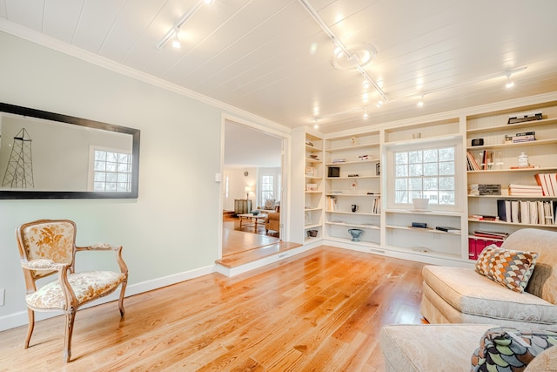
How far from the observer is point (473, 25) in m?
1.70

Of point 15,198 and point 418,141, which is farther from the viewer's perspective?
point 418,141

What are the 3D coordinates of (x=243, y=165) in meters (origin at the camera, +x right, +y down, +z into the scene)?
(-1.59, -0.94, 10.10)

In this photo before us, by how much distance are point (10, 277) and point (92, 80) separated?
182 centimetres

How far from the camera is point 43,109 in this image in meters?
1.93

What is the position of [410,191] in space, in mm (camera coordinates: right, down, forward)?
(2410, 95, 4094)

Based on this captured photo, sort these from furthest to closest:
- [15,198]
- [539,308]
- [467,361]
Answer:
1. [15,198]
2. [539,308]
3. [467,361]

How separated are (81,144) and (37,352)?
5.38 ft

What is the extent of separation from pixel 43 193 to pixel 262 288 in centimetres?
225

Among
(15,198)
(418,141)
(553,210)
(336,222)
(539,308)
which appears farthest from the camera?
(336,222)

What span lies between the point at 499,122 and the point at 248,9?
3.88 m

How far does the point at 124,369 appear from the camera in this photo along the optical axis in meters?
1.40

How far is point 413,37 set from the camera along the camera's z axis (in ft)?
6.07

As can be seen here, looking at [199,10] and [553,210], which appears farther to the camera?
[553,210]

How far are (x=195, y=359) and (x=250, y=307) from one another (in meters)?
0.74

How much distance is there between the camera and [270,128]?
4094 mm

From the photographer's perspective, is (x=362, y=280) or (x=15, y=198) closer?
(x=15, y=198)

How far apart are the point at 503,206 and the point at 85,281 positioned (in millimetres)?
4815

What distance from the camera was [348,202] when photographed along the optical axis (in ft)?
15.8

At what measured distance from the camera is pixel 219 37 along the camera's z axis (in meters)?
1.86

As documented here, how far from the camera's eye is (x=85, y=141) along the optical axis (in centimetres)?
212

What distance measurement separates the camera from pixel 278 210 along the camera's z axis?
6766mm

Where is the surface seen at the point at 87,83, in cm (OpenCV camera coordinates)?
(-182, -98, 214)
